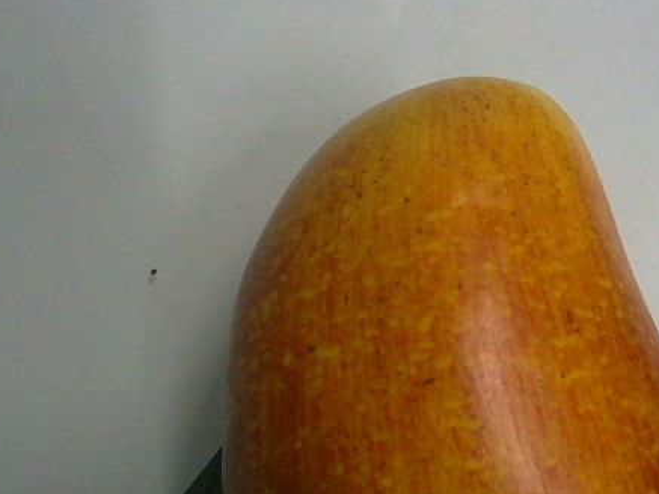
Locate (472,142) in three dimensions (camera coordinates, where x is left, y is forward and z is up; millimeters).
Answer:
(-16, 69, 12)

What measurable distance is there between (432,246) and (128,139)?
0.078 meters

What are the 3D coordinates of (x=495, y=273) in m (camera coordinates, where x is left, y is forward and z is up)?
(-0.017, 0.060, -0.003)

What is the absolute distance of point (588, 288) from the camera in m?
0.062

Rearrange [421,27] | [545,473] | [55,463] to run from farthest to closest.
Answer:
[421,27]
[55,463]
[545,473]

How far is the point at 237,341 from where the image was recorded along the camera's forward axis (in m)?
0.071

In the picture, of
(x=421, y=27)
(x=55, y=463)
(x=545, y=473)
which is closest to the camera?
(x=545, y=473)

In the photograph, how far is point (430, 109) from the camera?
2.88 inches

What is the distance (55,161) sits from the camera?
0.119 meters

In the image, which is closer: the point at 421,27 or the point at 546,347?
the point at 546,347

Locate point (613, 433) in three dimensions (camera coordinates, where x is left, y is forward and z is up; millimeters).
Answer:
(-28, 55, -18)

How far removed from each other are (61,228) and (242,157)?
0.113ft

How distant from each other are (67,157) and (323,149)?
0.061 m

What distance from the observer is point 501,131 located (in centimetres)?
7.0

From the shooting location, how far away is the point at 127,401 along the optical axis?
0.348 feet

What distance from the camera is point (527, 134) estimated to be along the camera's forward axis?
0.071m

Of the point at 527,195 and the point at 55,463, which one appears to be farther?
the point at 55,463

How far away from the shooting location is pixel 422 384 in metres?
0.056

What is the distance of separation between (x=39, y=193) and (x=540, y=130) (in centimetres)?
9.0

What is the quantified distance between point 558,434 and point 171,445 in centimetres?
7.1

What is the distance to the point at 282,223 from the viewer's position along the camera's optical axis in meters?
0.074
